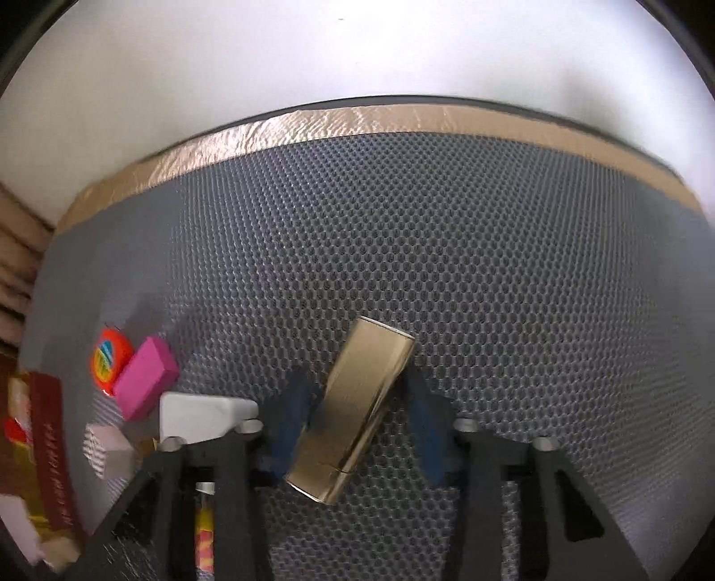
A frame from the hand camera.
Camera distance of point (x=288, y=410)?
Measured from the camera, point (x=288, y=410) is 8.8 centimetres away.
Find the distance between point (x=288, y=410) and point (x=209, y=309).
Going straight from point (x=288, y=410) to point (x=209, y=309) covers 12.2 centimetres.
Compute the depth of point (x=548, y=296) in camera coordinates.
The camera sees point (x=548, y=296) at a depth of 14.4 centimetres.
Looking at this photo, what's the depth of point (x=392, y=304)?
Point (x=392, y=304) sits 15.9 centimetres from the camera.
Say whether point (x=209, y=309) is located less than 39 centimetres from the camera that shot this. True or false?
true
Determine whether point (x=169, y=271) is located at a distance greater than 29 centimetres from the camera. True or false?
false
